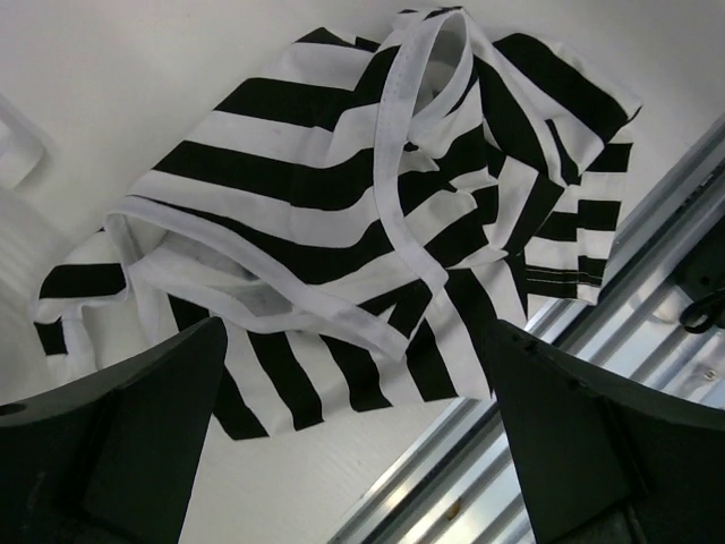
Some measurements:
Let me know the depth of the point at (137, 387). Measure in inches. Roughly 3.6 in from the viewpoint.
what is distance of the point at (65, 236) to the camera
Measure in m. Somewhere near 0.268 m.
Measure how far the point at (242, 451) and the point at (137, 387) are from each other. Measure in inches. Somewhere around 8.3 in.
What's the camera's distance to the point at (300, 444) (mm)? The point at (300, 444) sits about 285 mm away.
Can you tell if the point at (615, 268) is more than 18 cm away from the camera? Yes.
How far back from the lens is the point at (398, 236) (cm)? That's 22.1 cm.
